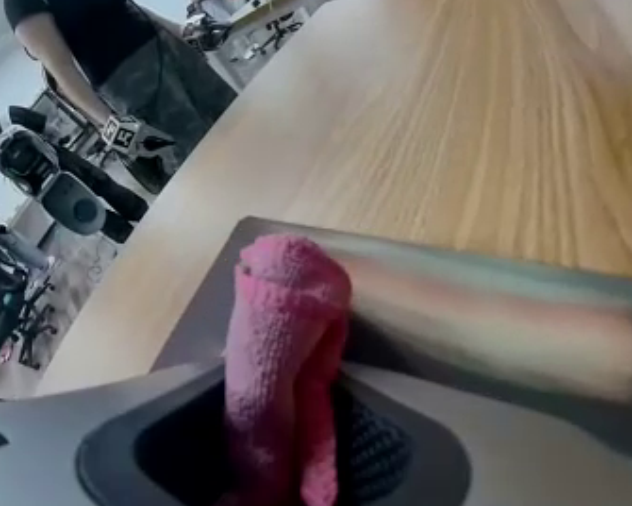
- Could you estimate how far the spot at pixel (517,65) is from the camera? Measure in inches. Roughly is fine. Use a full sentence.
- The distance from the camera to the spot at pixel (517,65) comes out to 6 inches.
- I'm trying to figure out how much farther back the spot at pixel (214,144) is than the spot at pixel (421,295). Any idea? Measure in inches. Roughly is fine. Use a full sentence.
- The camera's distance to the spot at pixel (214,144) is greater than its distance to the spot at pixel (421,295) by 6 inches.
- Estimate how far from the lens the spot at pixel (227,252) is. Measure in inches. Roughly is fine. Use a full sentence.
- The range from the camera to the spot at pixel (227,252) is 7 inches.
- For my depth test, please say which of the spot at pixel (180,318) and the spot at pixel (278,306) is the farther object. Use a full sentence.
- When the spot at pixel (180,318) and the spot at pixel (278,306) are compared by camera distance, the farther is the spot at pixel (180,318).
- How far from the camera would you say the spot at pixel (512,50) is? Measure in inches. Roughly is fine. Use a full sentence.
- In camera coordinates, the spot at pixel (512,50) has a depth of 6 inches.
- Next, the distance between the spot at pixel (214,144) and the spot at pixel (512,50). Measure in inches. Roughly is fine. Use a full sentence.
- As the crow flies, the spot at pixel (214,144) to the spot at pixel (512,50) is 11 inches.
